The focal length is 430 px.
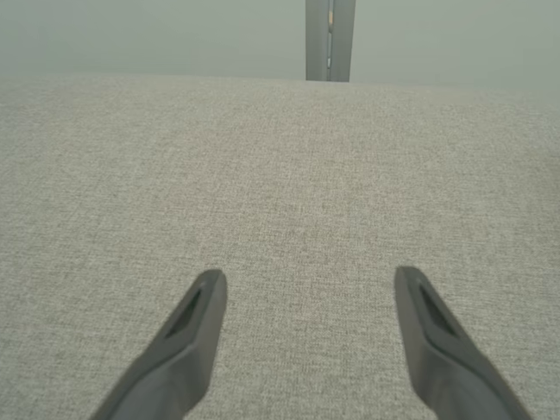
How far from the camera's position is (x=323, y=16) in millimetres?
674

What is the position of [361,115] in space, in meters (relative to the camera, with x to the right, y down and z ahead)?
(0.065, -0.075, 0.344)

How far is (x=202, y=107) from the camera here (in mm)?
360

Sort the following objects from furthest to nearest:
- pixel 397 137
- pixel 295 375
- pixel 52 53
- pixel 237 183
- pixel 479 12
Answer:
pixel 52 53, pixel 479 12, pixel 397 137, pixel 237 183, pixel 295 375

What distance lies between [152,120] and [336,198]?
0.561 feet

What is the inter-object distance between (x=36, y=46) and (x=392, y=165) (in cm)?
73.7

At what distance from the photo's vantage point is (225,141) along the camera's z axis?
0.307m

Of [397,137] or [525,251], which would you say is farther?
[397,137]

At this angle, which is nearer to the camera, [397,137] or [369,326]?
[369,326]

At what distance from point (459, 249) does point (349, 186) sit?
0.075 metres

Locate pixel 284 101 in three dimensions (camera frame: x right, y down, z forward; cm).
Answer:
(0.5, -9.3, 37.3)

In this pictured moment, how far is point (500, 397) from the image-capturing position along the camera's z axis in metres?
0.066

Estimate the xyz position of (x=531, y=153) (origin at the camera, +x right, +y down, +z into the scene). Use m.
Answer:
(0.176, -0.040, 0.291)

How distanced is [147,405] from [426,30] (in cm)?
71.2

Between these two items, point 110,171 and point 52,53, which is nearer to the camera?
point 110,171

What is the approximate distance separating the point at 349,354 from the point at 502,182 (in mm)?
163

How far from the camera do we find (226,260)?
0.214m

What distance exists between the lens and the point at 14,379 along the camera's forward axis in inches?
6.72

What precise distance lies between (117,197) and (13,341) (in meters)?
0.100

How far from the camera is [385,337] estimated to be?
0.178 metres

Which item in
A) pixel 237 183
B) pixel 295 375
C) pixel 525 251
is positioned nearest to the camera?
pixel 295 375

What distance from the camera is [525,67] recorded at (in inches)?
26.19

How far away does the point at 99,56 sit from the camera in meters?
0.756
